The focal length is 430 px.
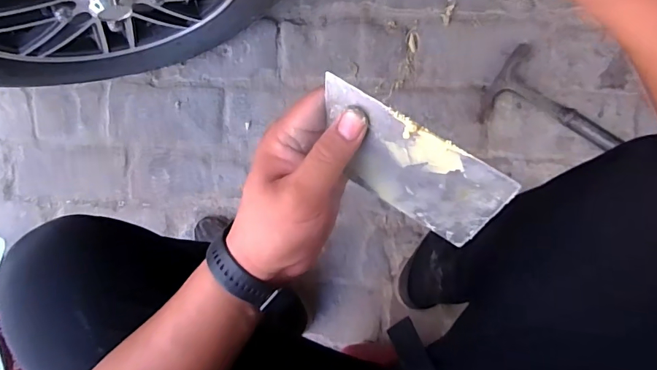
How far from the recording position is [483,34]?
31.04 inches

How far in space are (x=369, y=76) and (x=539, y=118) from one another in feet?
1.034

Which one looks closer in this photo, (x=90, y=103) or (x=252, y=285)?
(x=252, y=285)

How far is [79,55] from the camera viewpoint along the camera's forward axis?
2.238 ft

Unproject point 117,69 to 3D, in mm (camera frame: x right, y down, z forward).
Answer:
(-374, -204, 764)

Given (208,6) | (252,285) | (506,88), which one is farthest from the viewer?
(506,88)

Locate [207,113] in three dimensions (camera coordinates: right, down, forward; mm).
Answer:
(-235, -139, 839)

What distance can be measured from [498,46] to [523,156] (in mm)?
206

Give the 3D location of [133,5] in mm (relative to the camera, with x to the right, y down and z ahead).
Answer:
(-265, -243, 584)

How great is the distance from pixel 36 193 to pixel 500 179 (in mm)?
946

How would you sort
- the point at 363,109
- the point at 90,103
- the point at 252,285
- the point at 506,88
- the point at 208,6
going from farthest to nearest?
the point at 90,103 → the point at 506,88 → the point at 208,6 → the point at 252,285 → the point at 363,109

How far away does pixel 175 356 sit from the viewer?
31.0cm

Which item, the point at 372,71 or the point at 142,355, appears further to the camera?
the point at 372,71

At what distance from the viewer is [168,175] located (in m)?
0.852

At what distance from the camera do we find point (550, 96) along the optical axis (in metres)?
0.776

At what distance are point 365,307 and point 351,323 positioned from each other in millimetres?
42

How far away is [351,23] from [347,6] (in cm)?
3.2

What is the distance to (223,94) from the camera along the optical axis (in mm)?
833

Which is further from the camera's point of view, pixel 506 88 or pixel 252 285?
pixel 506 88

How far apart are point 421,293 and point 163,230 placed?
1.677ft

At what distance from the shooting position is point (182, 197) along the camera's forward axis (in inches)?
33.77

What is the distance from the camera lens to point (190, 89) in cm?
83.3

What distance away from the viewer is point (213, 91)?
832mm
